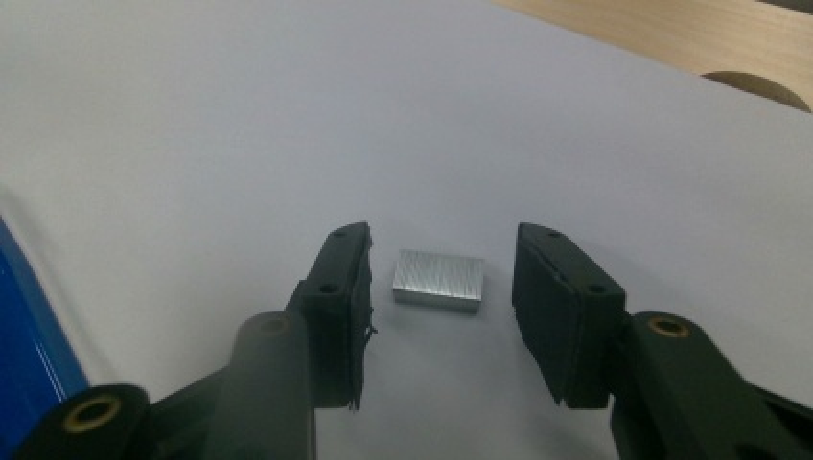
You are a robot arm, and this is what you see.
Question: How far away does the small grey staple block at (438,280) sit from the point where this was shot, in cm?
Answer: 11.3 centimeters

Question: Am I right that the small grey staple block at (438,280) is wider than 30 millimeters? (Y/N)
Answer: N

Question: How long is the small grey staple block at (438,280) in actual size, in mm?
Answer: 23 millimeters

